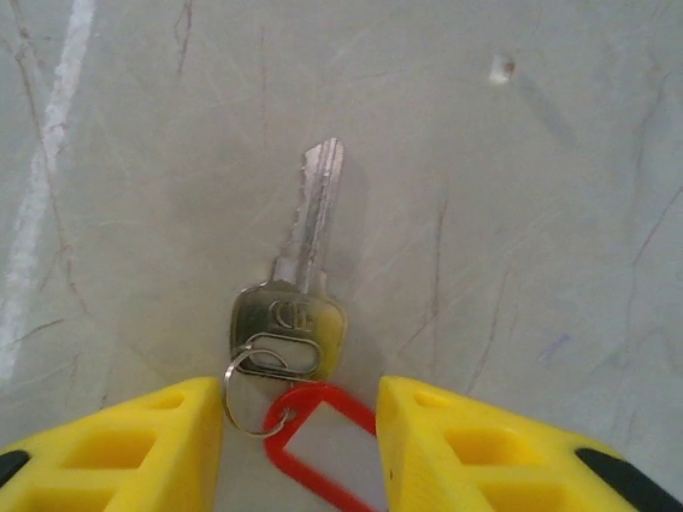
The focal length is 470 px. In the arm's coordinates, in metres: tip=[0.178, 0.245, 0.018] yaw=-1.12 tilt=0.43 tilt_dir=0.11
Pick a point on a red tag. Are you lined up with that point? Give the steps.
Red tag: pixel (324, 446)
Where the gripper would land: (291, 382)
Gap right in the picture ≈ 0.007 m
Gap up in the picture ≈ -0.016 m
Picture right, in the arm's axes = (cos(yaw), sin(yaw)) = (cos(-1.12), sin(-1.12)) = (0.436, -0.900)
Picture up, in the arm's axes = (-sin(yaw), cos(yaw)) = (0.900, 0.436)
Move = gap right × picture right + gap up × picture up = 0.007 × (0.436, -0.900) + (-0.016) × (0.900, 0.436) = (-0.011, -0.013) m
Target = tip + move = (0.178, 0.245) + (-0.011, -0.013) = (0.167, 0.232) m
Length of the move = √((-0.011)² + (-0.013)²) = 0.017 m
Lined up (within 0.02 m)? 0.017 < 0.02, so yes
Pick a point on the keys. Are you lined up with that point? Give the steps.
Keys: pixel (306, 249)
Where the gripper would land: (291, 382)
Gap right in the picture ≈ 0.004 m
Gap up in the picture ≈ 0.029 m
Picture right, in the arm's axes = (cos(yaw), sin(yaw)) = (cos(-1.12), sin(-1.12)) = (0.436, -0.900)
Picture up, in the arm's axes = (-sin(yaw), cos(yaw)) = (0.900, 0.436)
Move = gap right × picture right + gap up × picture up = 0.004 × (0.436, -0.900) + 0.029 × (0.900, 0.436) = (0.028, 0.009) m
Target = tip + move = (0.178, 0.245) + (0.028, 0.009) = (0.206, 0.254) m
Length of the move = √(0.028² + 0.009²) = 0.029 m
Lined up (within 0.02 m)? 0.029 ≥ 0.02, so no
